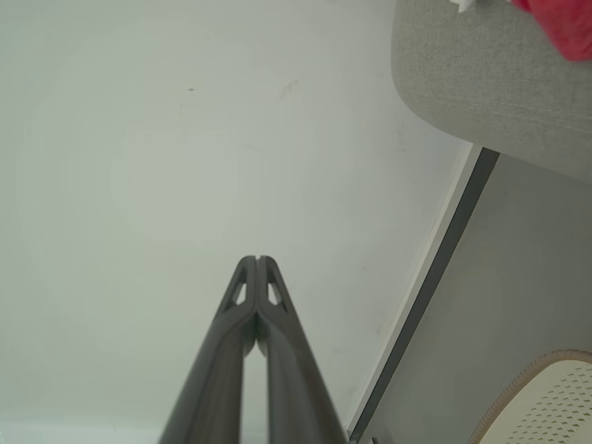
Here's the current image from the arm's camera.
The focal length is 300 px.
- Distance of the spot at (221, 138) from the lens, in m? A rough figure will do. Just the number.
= 0.55
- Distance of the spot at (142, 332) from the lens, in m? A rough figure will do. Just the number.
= 0.71
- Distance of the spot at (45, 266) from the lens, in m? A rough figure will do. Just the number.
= 0.59
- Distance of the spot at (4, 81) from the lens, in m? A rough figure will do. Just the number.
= 0.44
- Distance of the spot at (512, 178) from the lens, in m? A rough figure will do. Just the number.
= 0.61
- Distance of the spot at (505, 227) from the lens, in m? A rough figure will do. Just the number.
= 0.61
